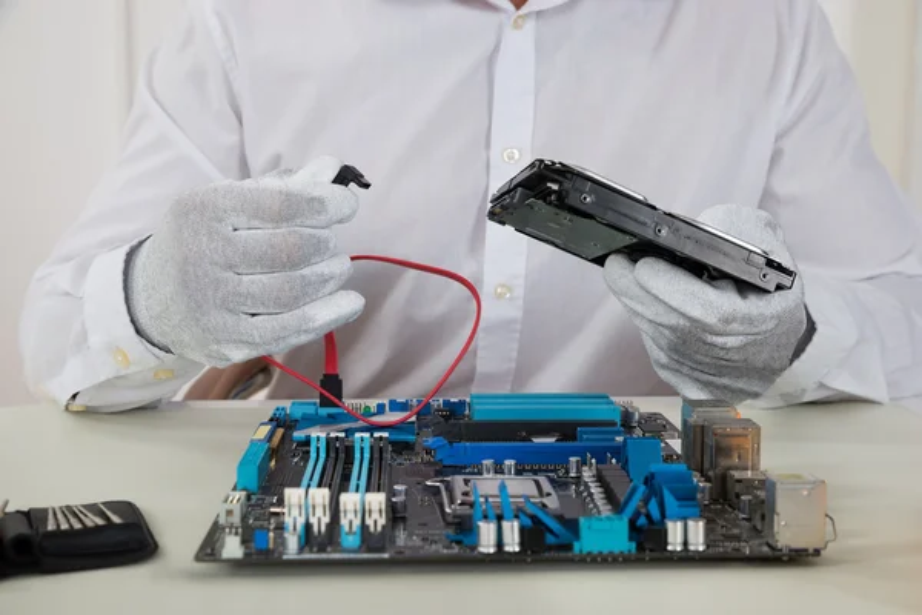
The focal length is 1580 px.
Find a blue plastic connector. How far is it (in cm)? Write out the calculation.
Position in the image: (544, 408)
Endpoints: (470, 406), (620, 408)
Size in the image = √((620 - 470)² + (408 - 406)²) = 150 px
Physical size ≈ 7.3 cm
Distance = focal length × physical size / size in the image = 1580 × 7.3 / 150 = 76.9 cm
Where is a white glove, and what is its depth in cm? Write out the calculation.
Position in the image: (245, 268)
Endpoints: (134, 323), (355, 212)
Size in the image = √((355 - 134)² + (323 - 212)²) = 247 px
Physical size ≈ 12.7 cm
Distance = focal length × physical size / size in the image = 1580 × 12.7 / 247 = 81.2 cm
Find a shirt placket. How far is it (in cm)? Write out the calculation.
Position in the image: (498, 236)
Endpoints: (495, 389), (520, 14)
Size in the image = √((520 - 495)² + (389 - 14)²) = 376 px
Physical size ≈ 23.9 cm
Distance = focal length × physical size / size in the image = 1580 × 23.9 / 376 = 100.4 cm
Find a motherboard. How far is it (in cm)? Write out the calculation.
Position in the image: (514, 486)
Endpoints: (237, 486), (822, 486)
Size in the image = 822 - 237 = 585 px
Physical size ≈ 25.0 cm
Distance = focal length × physical size / size in the image = 1580 × 25.0 / 585 = 67.5 cm
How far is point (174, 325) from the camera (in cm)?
83.1
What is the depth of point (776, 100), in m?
1.040
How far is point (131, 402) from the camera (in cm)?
91.4
